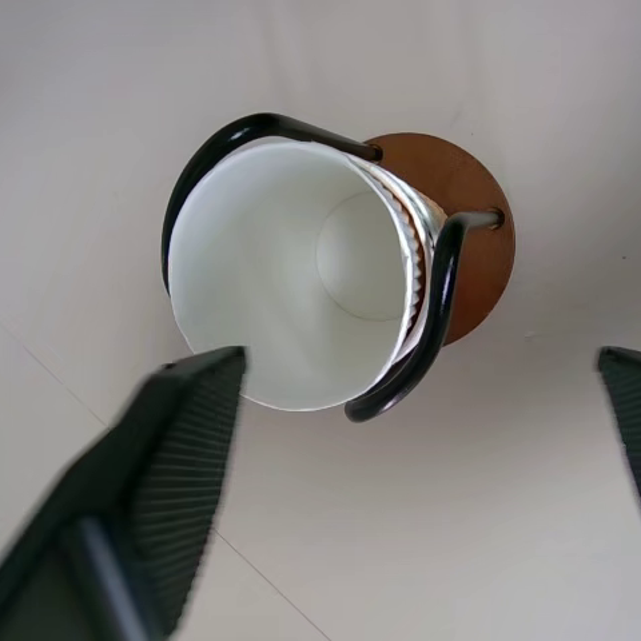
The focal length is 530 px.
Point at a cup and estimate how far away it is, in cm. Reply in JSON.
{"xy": [306, 257], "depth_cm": 23.3}
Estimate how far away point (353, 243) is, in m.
0.248
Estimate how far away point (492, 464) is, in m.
0.271
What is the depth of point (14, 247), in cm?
34.3
